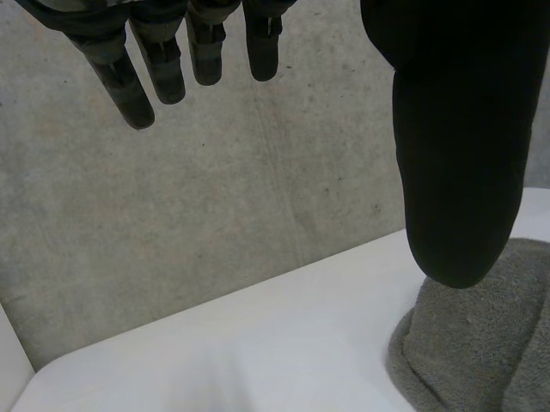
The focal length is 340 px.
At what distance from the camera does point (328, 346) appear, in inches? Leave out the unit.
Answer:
19.6
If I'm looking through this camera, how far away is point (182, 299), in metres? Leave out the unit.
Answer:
0.707
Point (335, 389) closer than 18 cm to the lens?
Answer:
no
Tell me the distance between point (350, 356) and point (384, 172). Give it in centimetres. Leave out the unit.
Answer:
46.4
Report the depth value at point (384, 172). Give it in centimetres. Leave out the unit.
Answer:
79.5
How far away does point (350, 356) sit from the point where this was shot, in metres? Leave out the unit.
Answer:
0.468
